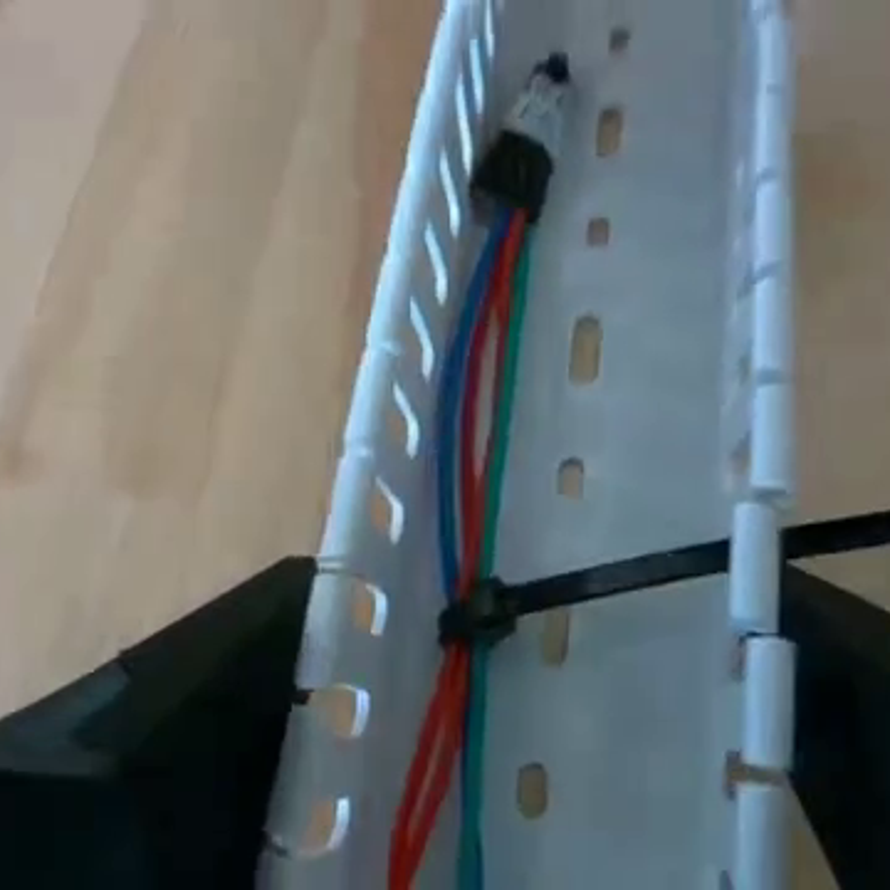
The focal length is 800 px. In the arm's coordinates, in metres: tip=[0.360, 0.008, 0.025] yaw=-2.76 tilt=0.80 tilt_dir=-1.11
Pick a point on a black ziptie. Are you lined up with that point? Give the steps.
Black ziptie: at (463, 616)
Where the gripper would land if it went straight down: (532, 628)
Gap right in the image ≈ -0.011 m
Gap up in the image ≈ 0.001 m
Image right, in the arm's axes = (cos(yaw), sin(yaw)) = (cos(-2.76), sin(-2.76)) = (-0.928, -0.372)
Image up, in the arm's axes = (-sin(yaw), cos(yaw)) = (0.372, -0.928)
Move = gap right × image right + gap up × image up = -0.011 × (-0.928, -0.372) + 0.001 × (0.372, -0.928) = (0.011, 0.003) m
Target = tip + move = (0.360, 0.008) + (0.011, 0.003) = (0.371, 0.011) m
Length of the move = √(0.011² + 0.003²) = 0.011 m
Lined up (within 0.02 m)? 0.011 < 0.02, so yes
